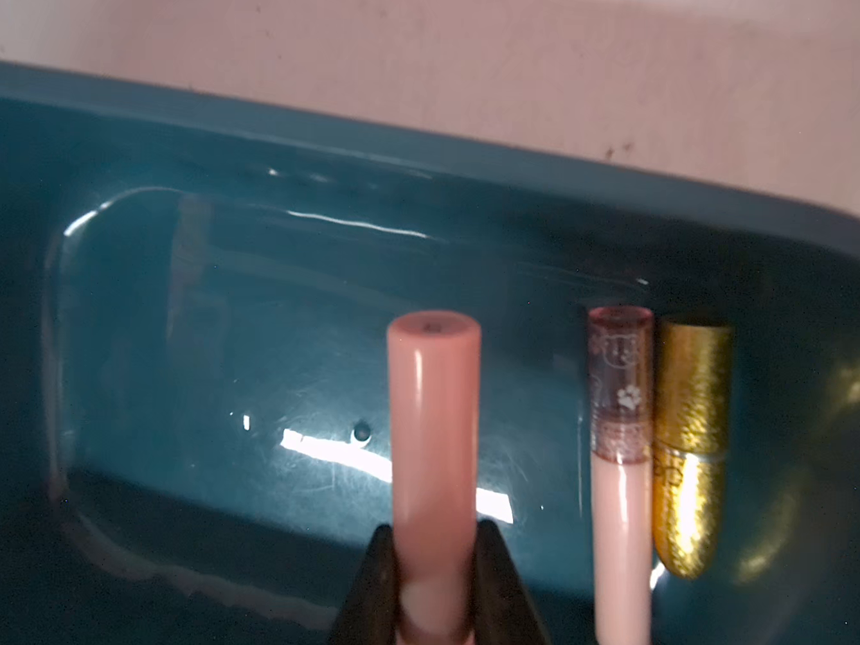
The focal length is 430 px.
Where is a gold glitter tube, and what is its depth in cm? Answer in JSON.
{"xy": [693, 450], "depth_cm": 12.4}
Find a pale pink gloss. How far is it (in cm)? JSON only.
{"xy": [623, 502], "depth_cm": 13.2}
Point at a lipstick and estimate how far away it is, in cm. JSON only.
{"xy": [433, 424], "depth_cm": 7.8}
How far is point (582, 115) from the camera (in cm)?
13.0
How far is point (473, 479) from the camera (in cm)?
8.2
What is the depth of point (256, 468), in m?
0.157
